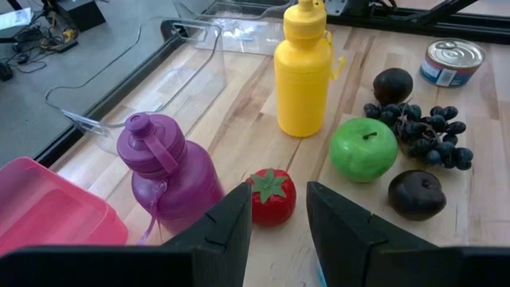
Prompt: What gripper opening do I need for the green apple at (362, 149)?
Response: A grasp on the green apple at (362, 149) requires a jaw opening of about 8.0cm.

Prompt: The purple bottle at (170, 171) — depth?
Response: The purple bottle at (170, 171) has a depth from the camera of 18.0cm.

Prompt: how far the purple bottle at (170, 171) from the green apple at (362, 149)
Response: Going straight from the purple bottle at (170, 171) to the green apple at (362, 149) covers 21.9cm.

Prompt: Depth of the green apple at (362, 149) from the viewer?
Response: From the viewpoint of this photo, the green apple at (362, 149) is 29.9cm away.

